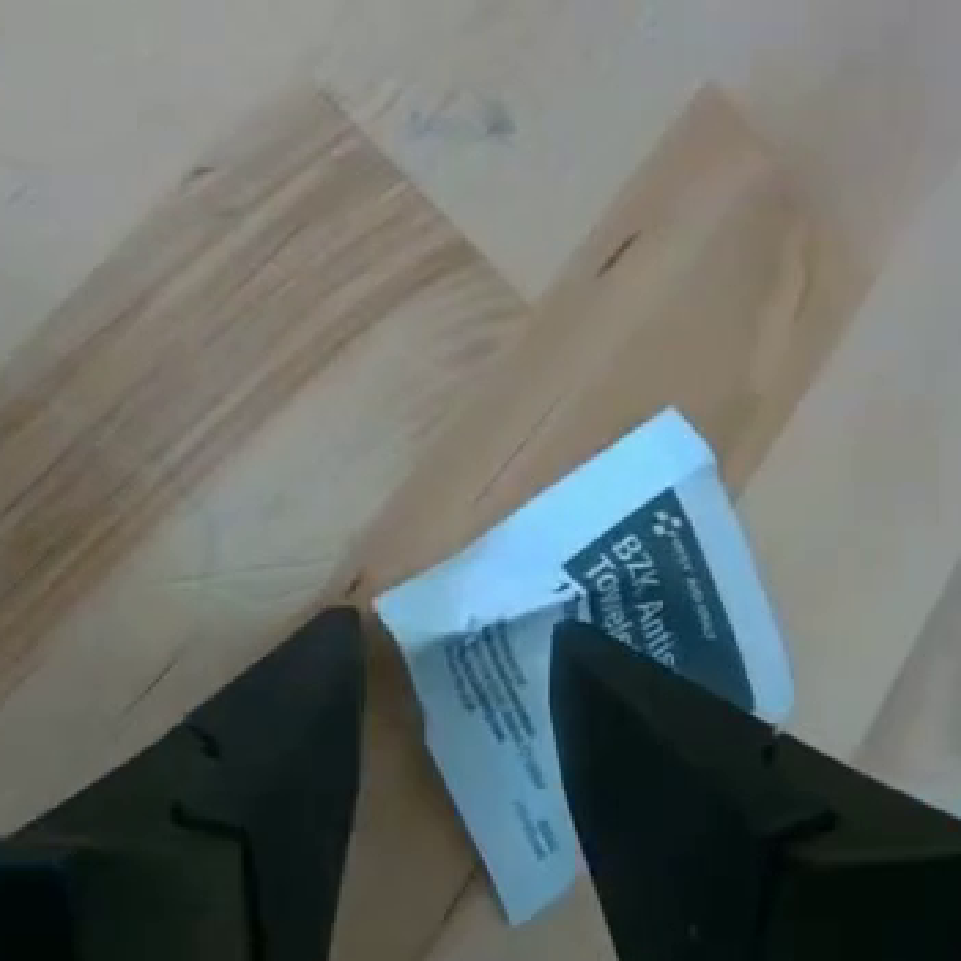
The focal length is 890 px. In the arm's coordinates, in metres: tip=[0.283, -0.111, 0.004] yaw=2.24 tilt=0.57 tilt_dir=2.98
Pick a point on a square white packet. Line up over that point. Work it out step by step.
Square white packet: at (510, 718)
Going straight down, the gripper lands at: (440, 653)
Gap right in the image ≈ 0.010 m
Gap up in the image ≈ -0.009 m
Image right, in the arm's axes = (cos(yaw), sin(yaw)) = (cos(2.24), sin(2.24)) = (-0.620, 0.784)
Image up, in the arm's axes = (-sin(yaw), cos(yaw)) = (-0.784, -0.620)
Move = gap right × image right + gap up × image up = 0.010 × (-0.620, 0.784) + (-0.009) × (-0.784, -0.620) = (0.001, 0.013) m
Target = tip + move = (0.283, -0.111) + (0.001, 0.013) = (0.284, -0.098) m
Distance to move = √(0.001² + 0.013²) = 0.013 m
Already lined up (within 0.02 m)? 0.013 < 0.02, so yes
